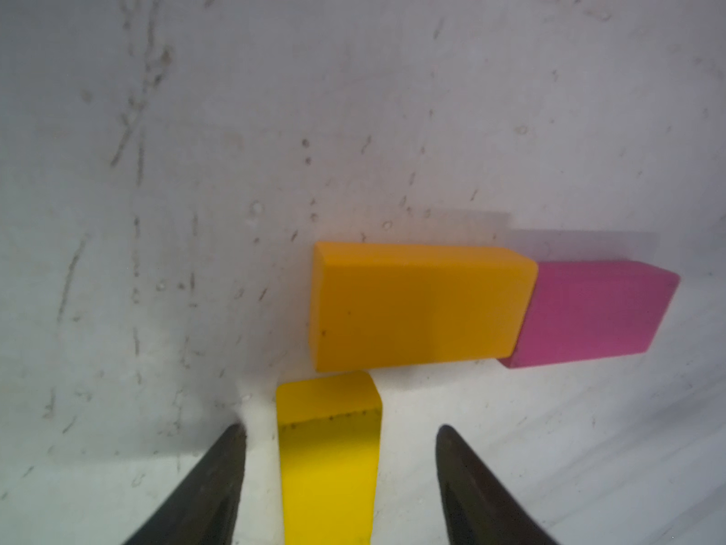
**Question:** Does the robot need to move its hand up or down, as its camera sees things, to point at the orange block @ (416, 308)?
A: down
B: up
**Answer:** B

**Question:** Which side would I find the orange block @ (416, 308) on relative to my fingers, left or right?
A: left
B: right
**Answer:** B

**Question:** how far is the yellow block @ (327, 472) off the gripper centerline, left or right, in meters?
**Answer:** left by 0.005 m

